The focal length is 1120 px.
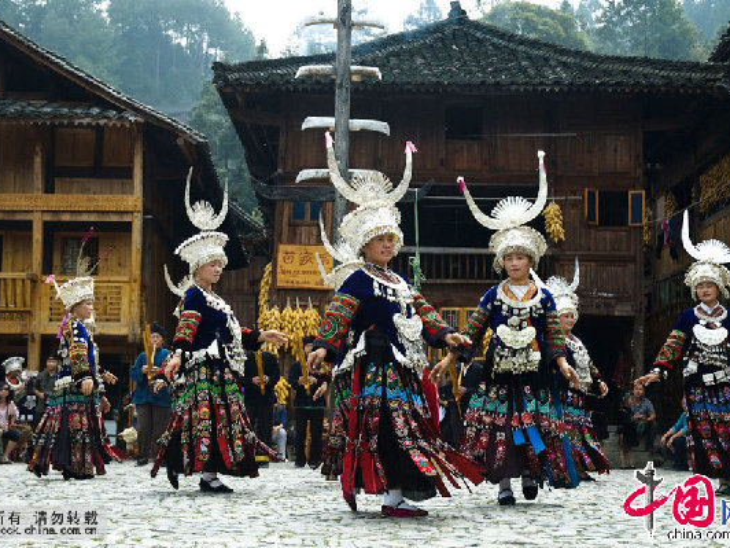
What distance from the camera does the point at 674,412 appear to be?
2345 cm

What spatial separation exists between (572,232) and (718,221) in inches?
117

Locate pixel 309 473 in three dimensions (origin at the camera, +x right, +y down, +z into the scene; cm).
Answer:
(-72, 257, 1445)

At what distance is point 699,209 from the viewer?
25291 millimetres

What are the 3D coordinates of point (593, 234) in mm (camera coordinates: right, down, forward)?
(4849, -845, 23849)

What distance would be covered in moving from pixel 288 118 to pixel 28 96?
6015 mm

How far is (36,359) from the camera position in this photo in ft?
76.6

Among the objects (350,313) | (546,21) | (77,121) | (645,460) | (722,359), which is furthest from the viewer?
(546,21)

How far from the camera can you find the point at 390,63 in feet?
80.0

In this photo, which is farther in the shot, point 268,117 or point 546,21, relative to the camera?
point 546,21

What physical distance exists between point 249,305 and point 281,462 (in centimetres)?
1421

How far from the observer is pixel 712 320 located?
10.1 m

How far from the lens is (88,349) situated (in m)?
11.6

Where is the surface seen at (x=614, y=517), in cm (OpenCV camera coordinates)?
(171, 167, 772)

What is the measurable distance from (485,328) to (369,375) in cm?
151

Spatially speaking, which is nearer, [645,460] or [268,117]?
[645,460]

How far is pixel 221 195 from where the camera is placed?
101 feet

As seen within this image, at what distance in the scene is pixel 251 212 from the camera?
165 feet

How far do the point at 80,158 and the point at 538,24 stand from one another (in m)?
37.5

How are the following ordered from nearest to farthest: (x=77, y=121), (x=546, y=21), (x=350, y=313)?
(x=350, y=313)
(x=77, y=121)
(x=546, y=21)

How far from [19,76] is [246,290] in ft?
32.8

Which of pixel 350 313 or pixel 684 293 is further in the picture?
pixel 684 293

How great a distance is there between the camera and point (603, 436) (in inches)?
589
